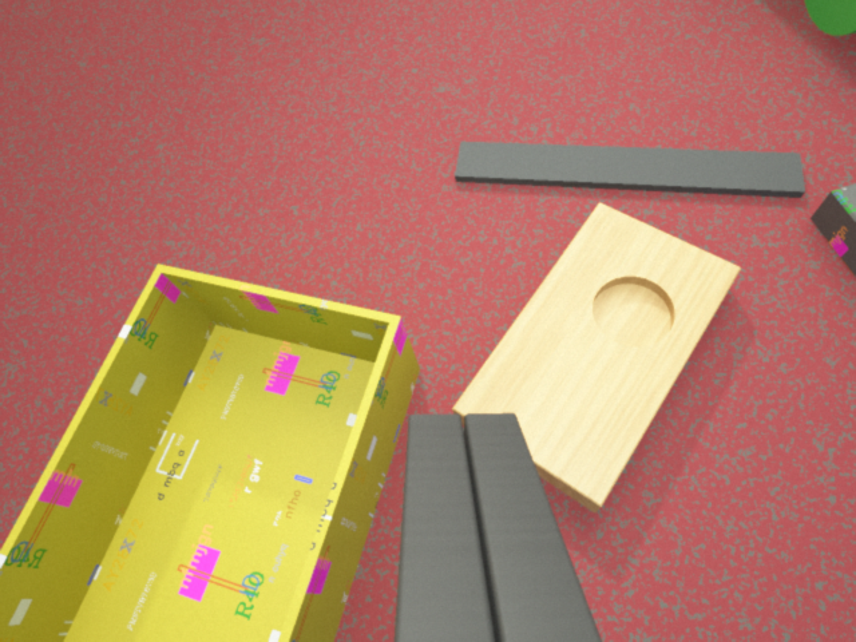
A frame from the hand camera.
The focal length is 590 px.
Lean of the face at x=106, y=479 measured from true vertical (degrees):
0°
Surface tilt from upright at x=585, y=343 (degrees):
90°
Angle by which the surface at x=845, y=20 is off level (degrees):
90°
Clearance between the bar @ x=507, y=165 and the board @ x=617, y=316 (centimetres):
1.8 cm
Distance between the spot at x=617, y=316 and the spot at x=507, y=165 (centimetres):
8.6 cm
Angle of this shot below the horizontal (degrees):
63°
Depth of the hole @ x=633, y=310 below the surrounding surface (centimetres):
0.6 cm
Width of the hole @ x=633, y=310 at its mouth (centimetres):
2.8 cm
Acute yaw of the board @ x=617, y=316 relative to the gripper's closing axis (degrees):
53°
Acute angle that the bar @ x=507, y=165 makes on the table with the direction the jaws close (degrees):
11°
